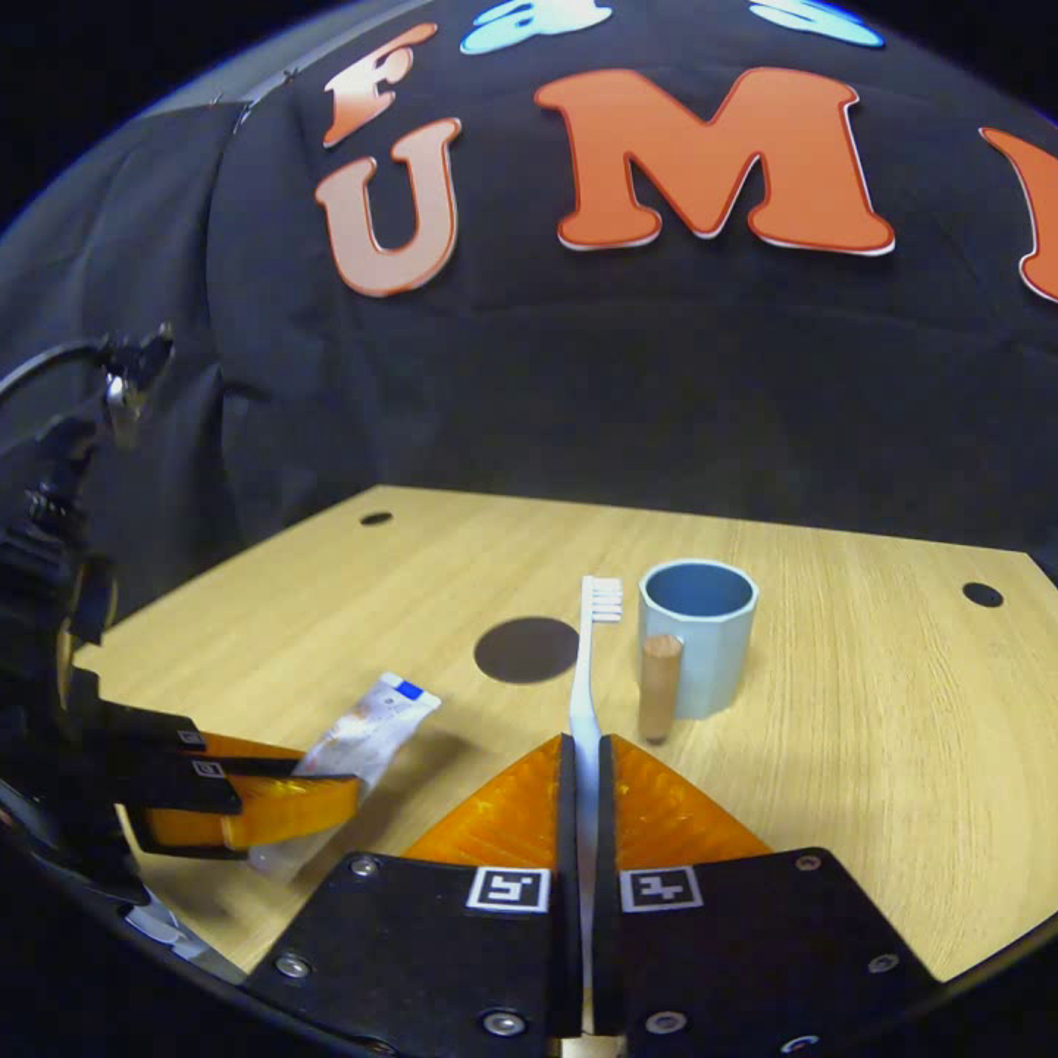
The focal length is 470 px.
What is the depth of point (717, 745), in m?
0.273
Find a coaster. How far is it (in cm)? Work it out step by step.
Pixel: (526, 651)
Endpoints: (473, 650), (576, 650)
Size in pixels = 576 − 473 = 103 px
Actual size ≈ 9.0 cm
Distance = focal length × actual size / size in pixels = 470 × 9.0 / 103 = 41.1 cm
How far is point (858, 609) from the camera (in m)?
0.400
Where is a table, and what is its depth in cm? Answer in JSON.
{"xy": [929, 764], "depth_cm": 21.5}
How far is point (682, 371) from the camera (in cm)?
52.3
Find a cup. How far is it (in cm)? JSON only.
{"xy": [697, 632], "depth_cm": 25.6}
